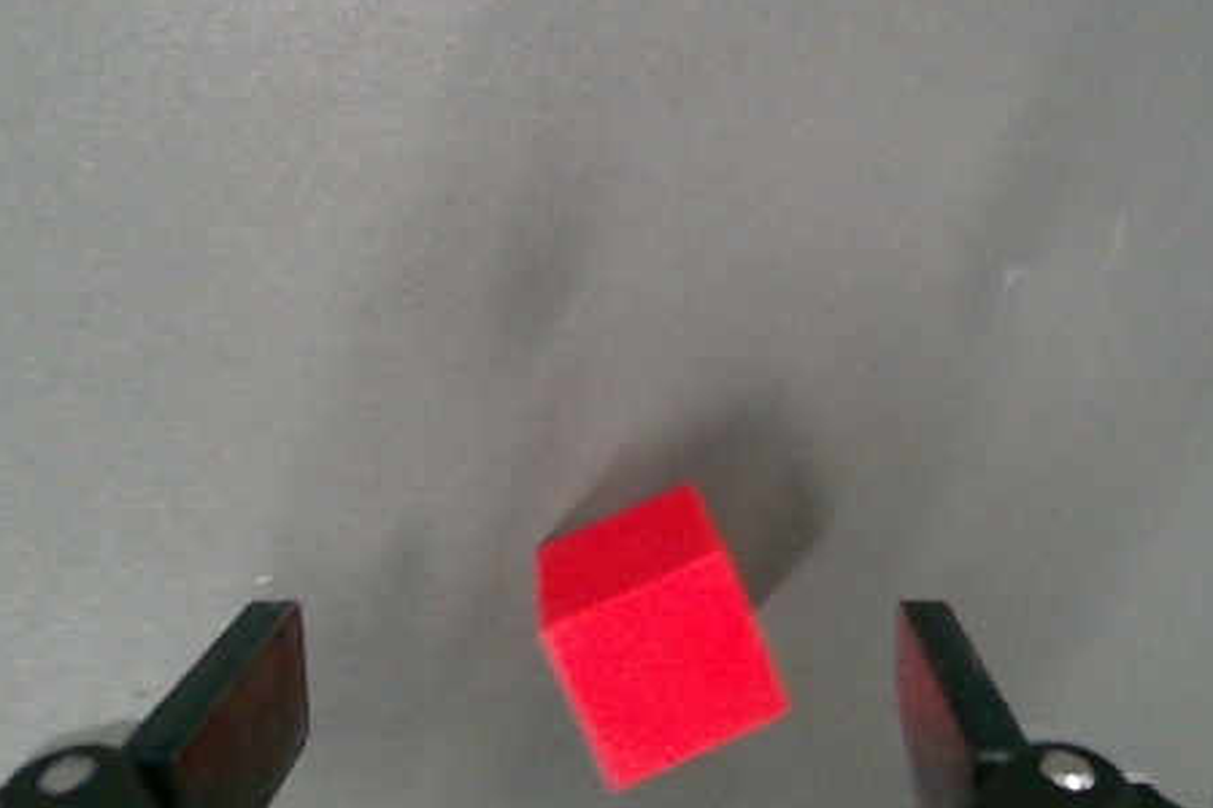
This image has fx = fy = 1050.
The span of the red cube from edge to edge is 33 mm.
In this image, the depth of the red cube is roughly 170 mm.
